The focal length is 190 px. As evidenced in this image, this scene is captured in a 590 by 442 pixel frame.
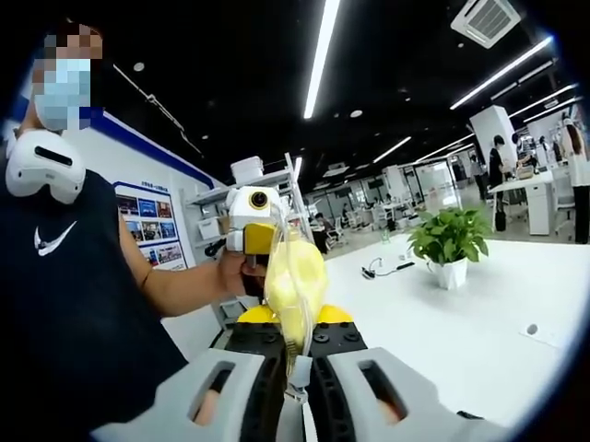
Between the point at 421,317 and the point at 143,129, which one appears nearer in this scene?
the point at 421,317

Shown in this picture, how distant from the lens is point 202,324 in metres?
1.804

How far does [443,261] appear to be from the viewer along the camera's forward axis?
1.839 ft

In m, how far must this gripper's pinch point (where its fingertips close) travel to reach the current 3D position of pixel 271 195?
0.164

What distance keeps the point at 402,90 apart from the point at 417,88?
0.303m

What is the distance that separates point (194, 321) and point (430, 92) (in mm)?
4906

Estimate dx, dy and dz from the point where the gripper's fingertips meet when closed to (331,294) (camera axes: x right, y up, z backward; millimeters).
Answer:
(180, -361, -865)

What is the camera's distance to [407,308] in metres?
0.600

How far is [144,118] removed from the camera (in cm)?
146.6

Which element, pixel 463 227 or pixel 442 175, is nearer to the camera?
pixel 463 227

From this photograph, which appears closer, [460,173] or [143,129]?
[143,129]

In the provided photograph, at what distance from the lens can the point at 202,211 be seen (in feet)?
8.935

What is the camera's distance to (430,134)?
4246 mm

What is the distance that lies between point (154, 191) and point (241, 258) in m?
2.060

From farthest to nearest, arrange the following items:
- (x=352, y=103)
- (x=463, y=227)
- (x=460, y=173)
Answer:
1. (x=460, y=173)
2. (x=352, y=103)
3. (x=463, y=227)

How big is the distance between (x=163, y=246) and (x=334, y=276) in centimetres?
165.5

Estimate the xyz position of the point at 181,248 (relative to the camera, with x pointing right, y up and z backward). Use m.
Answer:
(-1.325, -0.349, -1.942)

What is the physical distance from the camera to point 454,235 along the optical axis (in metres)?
0.517

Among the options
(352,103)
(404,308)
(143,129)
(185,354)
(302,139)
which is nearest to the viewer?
(404,308)

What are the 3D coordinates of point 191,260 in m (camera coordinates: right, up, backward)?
(-1.274, -0.514, -2.080)

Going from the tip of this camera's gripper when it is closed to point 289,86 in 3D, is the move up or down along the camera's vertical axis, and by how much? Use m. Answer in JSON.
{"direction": "up", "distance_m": 1.667}

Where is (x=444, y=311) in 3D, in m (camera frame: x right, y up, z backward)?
(0.506, -0.321, -0.460)

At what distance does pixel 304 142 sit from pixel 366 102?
1484 millimetres

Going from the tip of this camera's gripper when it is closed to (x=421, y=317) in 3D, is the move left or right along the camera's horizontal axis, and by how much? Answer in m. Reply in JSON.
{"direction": "right", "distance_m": 0.420}

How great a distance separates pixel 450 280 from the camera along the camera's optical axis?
54.7 centimetres

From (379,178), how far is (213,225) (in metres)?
5.062

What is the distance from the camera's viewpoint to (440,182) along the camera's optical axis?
4.451m
